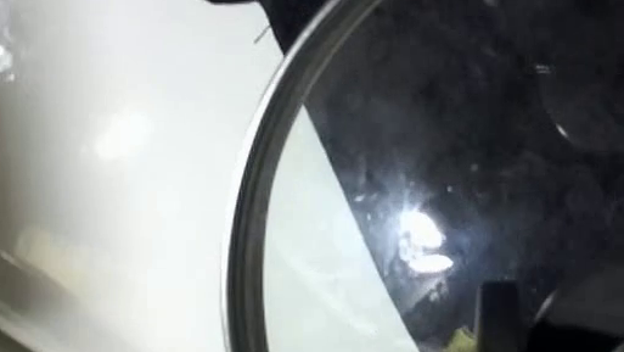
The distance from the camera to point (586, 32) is 0.18 m.
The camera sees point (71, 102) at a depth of 0.31 m.
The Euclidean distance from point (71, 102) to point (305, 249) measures 0.13 m.
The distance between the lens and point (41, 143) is 0.31 m.
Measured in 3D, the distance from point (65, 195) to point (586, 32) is 0.19 m.
